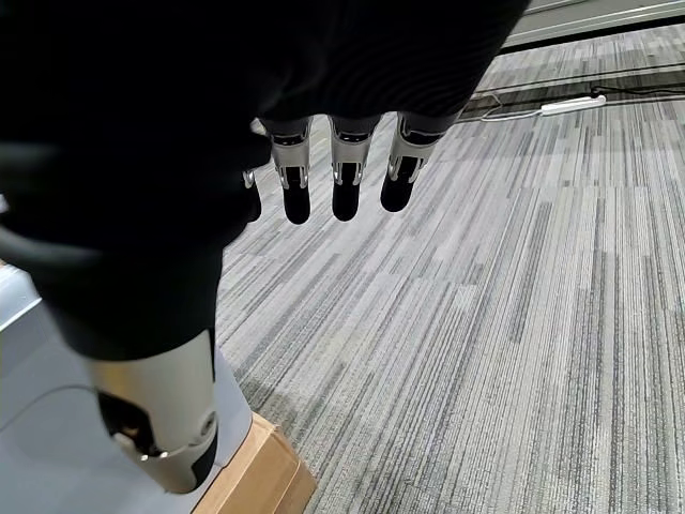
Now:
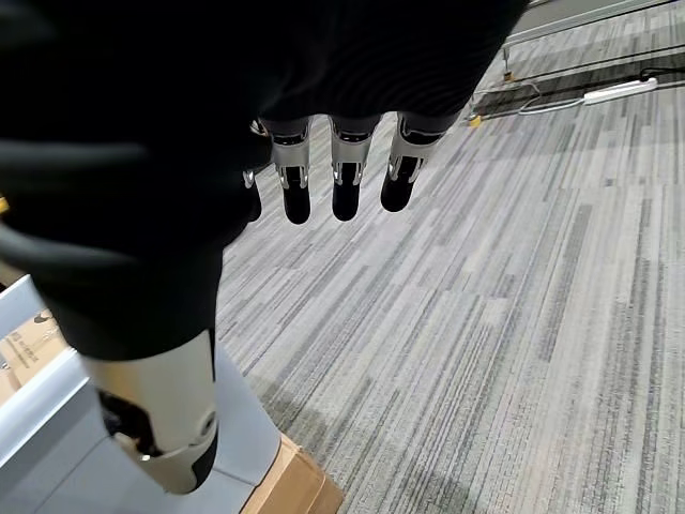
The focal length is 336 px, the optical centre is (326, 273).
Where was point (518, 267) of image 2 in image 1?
[486, 256]
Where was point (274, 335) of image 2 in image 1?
[238, 322]
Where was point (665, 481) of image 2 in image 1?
[634, 451]
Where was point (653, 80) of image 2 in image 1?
[602, 97]
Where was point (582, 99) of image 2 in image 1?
[539, 110]
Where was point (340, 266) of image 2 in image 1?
[310, 254]
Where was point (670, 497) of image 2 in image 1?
[640, 466]
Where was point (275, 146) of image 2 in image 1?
on the gripper
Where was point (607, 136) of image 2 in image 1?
[562, 143]
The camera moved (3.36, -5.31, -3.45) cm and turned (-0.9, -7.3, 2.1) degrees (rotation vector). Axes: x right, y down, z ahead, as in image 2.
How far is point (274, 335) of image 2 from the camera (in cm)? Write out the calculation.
In image 1: (238, 322)
Lens distortion: small
Corrected for the turn = (238, 322) rotated by (0.9, 7.3, -2.1) degrees = (284, 318)
Shift in y = 318 − 335 = -17 px
Pixels from centre = 318 − 273 = 45 px
Depth = (focal length × move down − pixels from centre × move ahead) / shift = (336 × (-5.31) − 45 × (-3.45)) / (-17) = (-1784.16 − (-155.25)) / (-17) = -1628.91 / (-17) = 95.8 cm
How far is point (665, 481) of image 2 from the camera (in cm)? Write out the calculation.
In image 1: (634, 451)
Lens distortion: too large to triangulate
Estimated depth ≈ 41.5 cm
